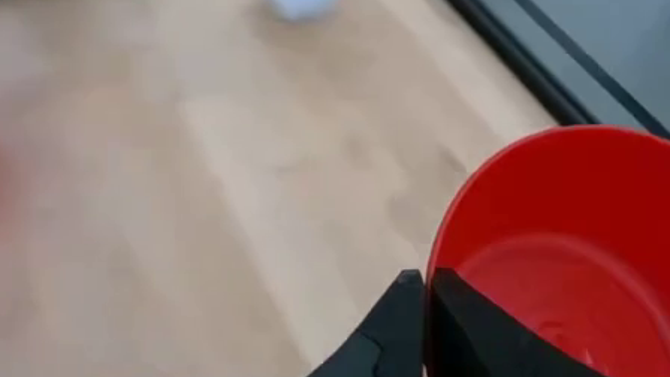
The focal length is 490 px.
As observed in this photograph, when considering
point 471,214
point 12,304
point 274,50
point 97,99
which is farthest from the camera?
point 274,50

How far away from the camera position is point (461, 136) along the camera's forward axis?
0.425m

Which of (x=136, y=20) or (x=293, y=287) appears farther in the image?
(x=136, y=20)

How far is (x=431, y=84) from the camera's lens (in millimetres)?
459

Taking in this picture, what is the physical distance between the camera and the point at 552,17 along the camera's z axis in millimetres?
1958

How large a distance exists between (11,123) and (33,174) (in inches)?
2.30

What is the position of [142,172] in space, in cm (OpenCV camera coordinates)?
(-14.9, -1.2, 39.1)

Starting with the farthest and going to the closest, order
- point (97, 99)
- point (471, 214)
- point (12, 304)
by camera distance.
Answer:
point (97, 99), point (12, 304), point (471, 214)

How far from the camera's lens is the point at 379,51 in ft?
1.574

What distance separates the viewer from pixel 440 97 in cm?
44.9

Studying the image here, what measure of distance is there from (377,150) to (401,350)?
13.85 inches

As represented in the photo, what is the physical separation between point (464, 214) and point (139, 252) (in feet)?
0.943

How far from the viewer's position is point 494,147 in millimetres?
421

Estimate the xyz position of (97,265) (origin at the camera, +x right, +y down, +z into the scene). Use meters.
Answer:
(-0.164, 0.054, 0.347)

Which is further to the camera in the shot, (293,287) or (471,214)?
(293,287)

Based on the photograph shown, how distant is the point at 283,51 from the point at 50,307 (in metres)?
0.289

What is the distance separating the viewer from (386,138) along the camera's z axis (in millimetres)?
420

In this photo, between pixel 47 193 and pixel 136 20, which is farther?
pixel 136 20

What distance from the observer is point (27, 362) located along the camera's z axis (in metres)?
0.310

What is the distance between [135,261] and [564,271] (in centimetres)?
29.6

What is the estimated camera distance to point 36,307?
0.330 metres

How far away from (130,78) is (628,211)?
1.373 feet

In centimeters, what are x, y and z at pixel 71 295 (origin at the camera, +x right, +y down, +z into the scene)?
(-17.6, 7.2, 33.5)
